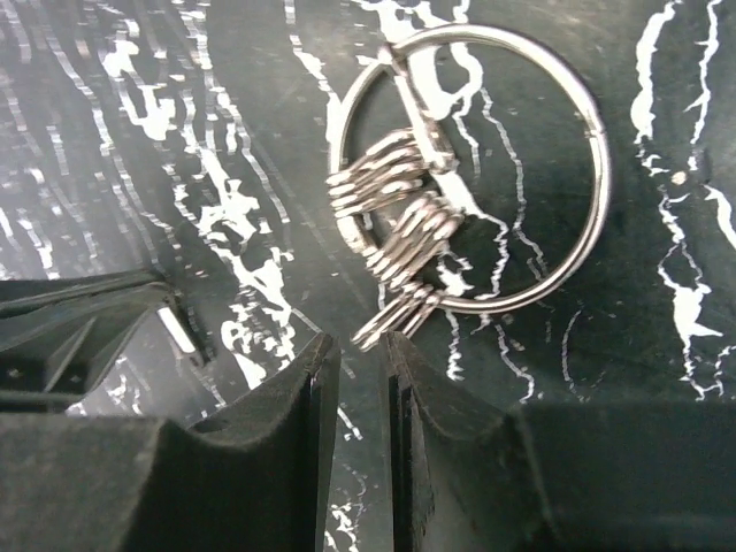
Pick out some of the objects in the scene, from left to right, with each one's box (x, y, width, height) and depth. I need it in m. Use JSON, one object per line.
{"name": "black plastic part", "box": [0, 271, 176, 140], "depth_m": 0.228}
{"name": "silver metal ring", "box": [329, 24, 283, 290], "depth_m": 0.160}

